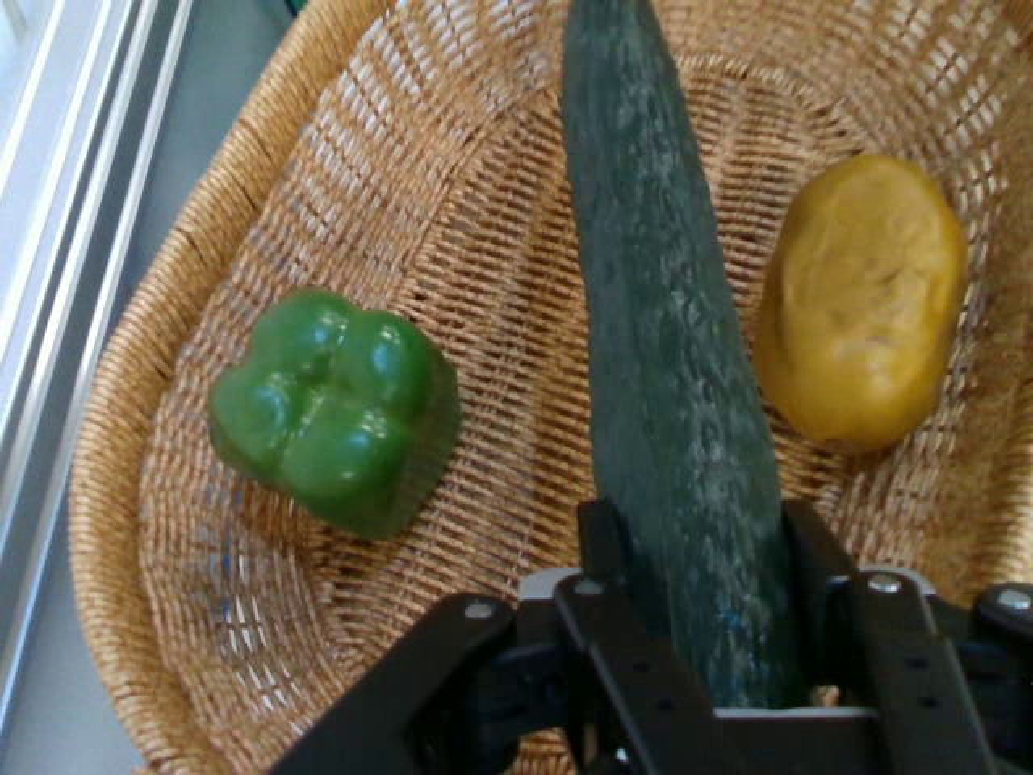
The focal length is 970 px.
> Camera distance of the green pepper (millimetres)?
268
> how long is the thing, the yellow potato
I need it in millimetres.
86
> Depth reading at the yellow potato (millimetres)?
268
